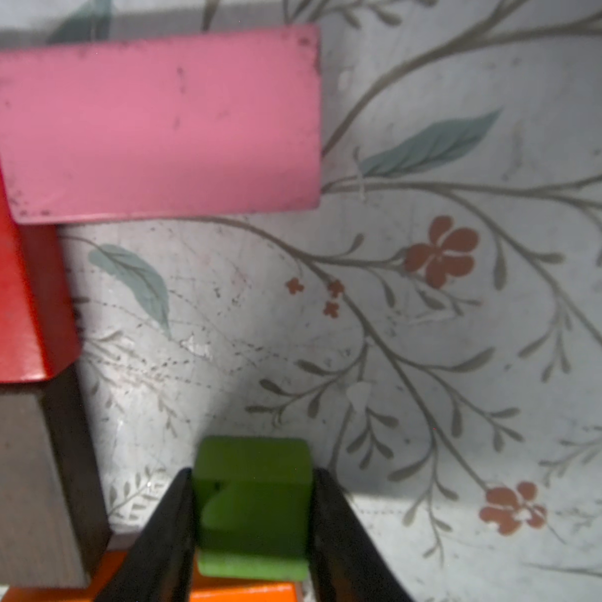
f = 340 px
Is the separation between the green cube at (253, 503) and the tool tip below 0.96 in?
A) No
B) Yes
B

